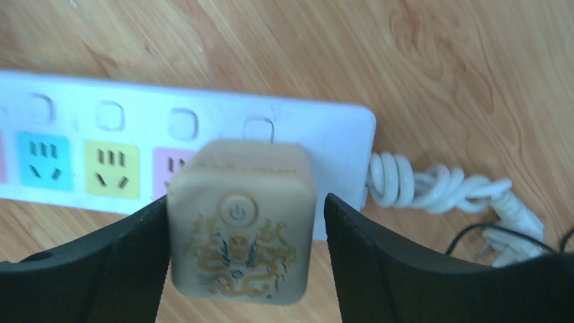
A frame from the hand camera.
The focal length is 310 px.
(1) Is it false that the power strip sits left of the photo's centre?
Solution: no
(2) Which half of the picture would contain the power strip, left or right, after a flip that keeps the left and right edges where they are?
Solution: left
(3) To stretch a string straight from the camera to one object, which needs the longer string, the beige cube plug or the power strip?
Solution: the power strip
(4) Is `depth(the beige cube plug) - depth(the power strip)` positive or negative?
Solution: negative
